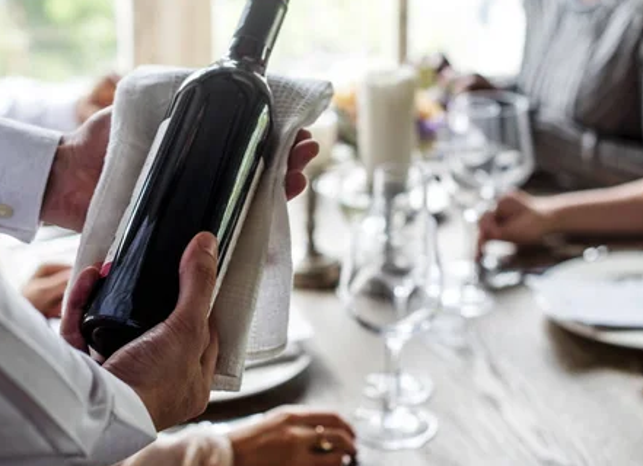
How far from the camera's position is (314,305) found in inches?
54.1

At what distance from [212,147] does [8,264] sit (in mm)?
791

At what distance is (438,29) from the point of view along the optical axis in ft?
10.7

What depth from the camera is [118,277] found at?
735 millimetres

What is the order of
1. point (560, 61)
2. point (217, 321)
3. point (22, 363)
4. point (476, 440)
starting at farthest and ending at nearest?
point (560, 61), point (476, 440), point (217, 321), point (22, 363)

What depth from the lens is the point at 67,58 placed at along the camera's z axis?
303 centimetres

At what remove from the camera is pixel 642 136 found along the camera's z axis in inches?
89.5

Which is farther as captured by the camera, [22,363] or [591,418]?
[591,418]

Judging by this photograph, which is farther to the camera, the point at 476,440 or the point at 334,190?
the point at 334,190

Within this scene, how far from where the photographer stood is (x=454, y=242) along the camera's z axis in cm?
160

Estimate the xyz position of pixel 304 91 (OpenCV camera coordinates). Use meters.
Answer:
(-0.01, -0.11, 0.86)

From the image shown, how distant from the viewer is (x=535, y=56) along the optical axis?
254cm

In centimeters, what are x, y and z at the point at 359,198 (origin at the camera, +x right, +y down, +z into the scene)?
(6, -5, 162)

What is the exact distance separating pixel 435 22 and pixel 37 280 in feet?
7.39

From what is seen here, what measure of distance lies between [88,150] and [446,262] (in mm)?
631

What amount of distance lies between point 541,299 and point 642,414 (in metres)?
0.25

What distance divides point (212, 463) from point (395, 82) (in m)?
0.86

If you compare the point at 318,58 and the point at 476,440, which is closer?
the point at 476,440

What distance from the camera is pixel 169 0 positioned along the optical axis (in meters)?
2.87

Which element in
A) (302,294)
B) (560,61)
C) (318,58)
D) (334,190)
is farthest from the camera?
(318,58)

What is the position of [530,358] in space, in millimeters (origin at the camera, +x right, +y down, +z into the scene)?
(230, 139, 1201)

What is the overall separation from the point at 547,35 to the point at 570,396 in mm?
1559

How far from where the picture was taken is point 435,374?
1168 millimetres
